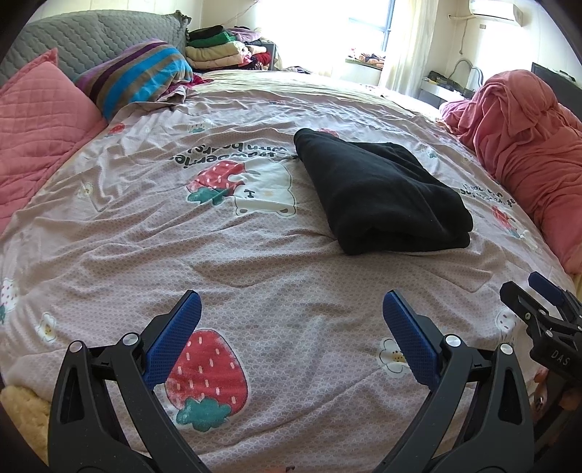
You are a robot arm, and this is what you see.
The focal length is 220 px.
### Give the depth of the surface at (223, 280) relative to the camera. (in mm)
Roughly 178 millimeters.

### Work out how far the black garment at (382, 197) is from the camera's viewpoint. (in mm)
Roughly 200 millimeters.

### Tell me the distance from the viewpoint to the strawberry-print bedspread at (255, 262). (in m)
Roughly 0.19 meters.

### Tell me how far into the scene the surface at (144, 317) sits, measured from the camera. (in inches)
Roughly 5 inches.

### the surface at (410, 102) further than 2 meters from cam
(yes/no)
No.

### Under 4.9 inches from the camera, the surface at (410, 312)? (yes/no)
Yes.

